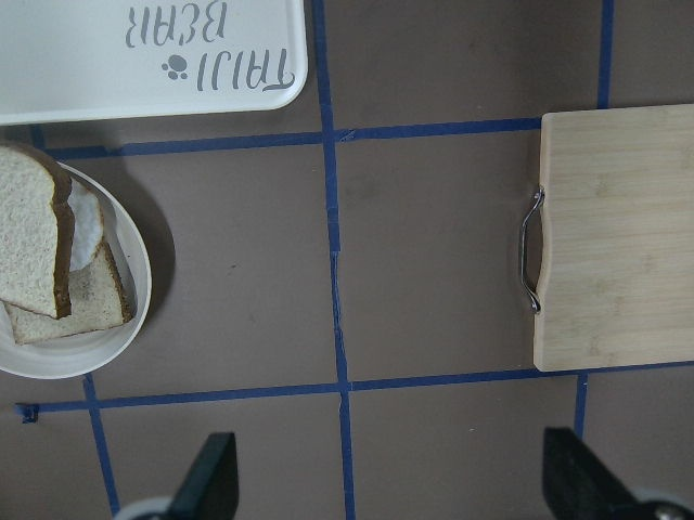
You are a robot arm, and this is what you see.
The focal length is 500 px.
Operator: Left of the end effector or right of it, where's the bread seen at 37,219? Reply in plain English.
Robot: Horizontally, the bread seen at 37,219 is offset from the gripper to the left.
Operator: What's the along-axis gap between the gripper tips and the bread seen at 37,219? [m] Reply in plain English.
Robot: To be level with the bread seen at 37,219, the gripper must still advance 0.238 m.
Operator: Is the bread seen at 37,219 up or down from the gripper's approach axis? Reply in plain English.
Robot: In gripper coordinates, the vertical direction toward the bread seen at 37,219 is up.
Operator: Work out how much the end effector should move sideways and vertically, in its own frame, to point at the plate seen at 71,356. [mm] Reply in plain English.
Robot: To center the plate seen at 71,356 on the tool axis, the gripper moves 267 mm left and 64 mm down.
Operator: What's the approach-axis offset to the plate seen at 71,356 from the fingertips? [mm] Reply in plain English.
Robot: In the gripper's forward direction, the gap from the tips to the plate seen at 71,356 measures 294 mm.
